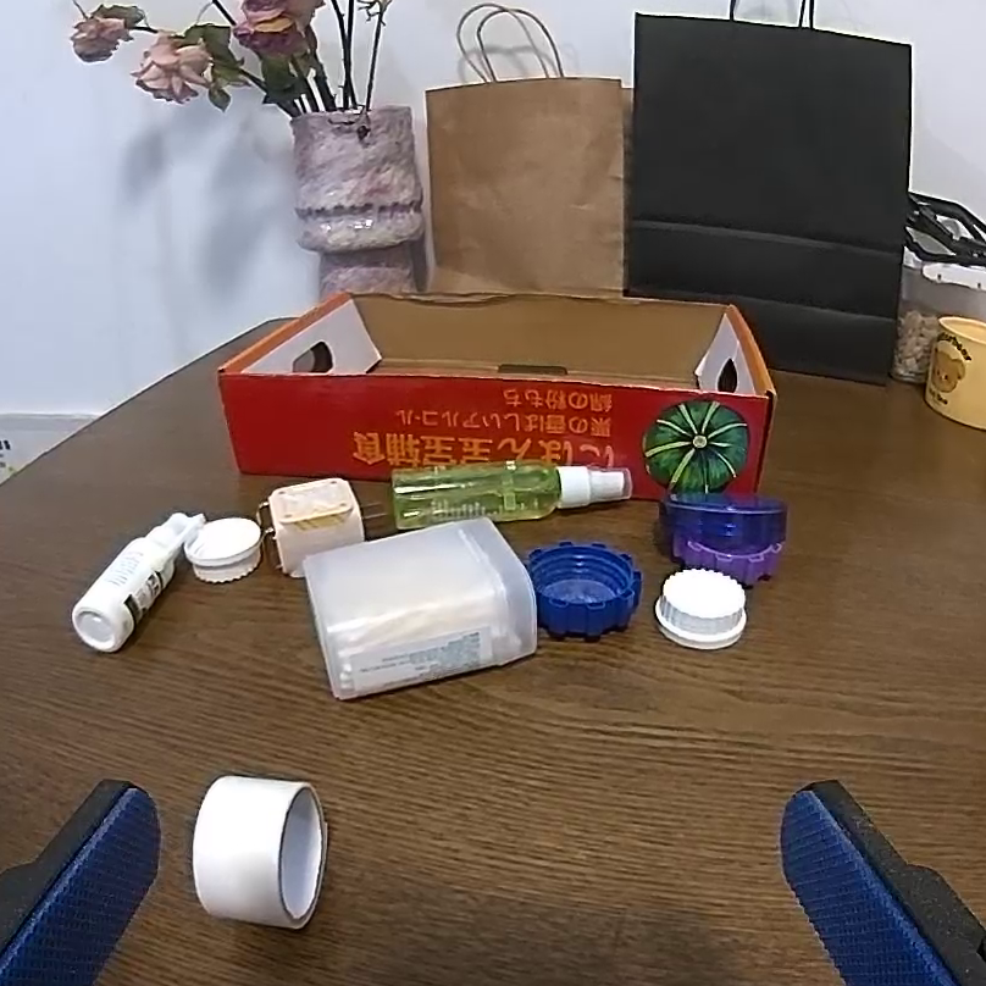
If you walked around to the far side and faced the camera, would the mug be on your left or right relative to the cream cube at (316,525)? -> left
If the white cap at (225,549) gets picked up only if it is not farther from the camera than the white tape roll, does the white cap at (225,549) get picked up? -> no
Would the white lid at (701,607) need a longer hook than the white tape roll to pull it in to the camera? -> yes
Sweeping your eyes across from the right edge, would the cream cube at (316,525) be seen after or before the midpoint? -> after
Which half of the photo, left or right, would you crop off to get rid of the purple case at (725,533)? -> right
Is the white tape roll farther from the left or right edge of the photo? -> right
